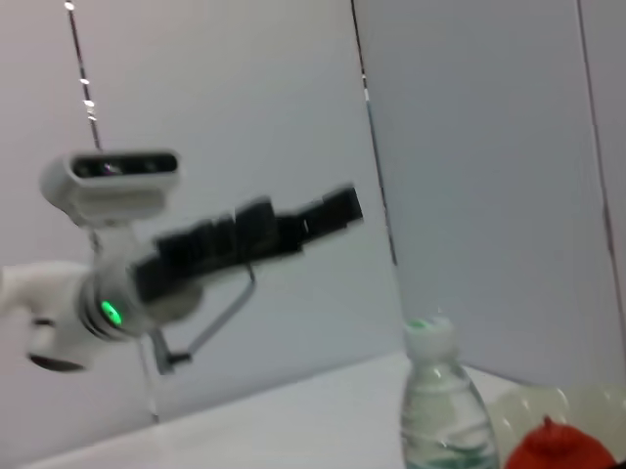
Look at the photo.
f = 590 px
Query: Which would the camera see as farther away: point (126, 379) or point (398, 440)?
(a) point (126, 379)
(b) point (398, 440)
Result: a
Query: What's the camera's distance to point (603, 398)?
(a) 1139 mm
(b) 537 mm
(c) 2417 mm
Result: b
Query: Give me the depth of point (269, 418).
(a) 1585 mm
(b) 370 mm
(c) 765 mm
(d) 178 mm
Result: c
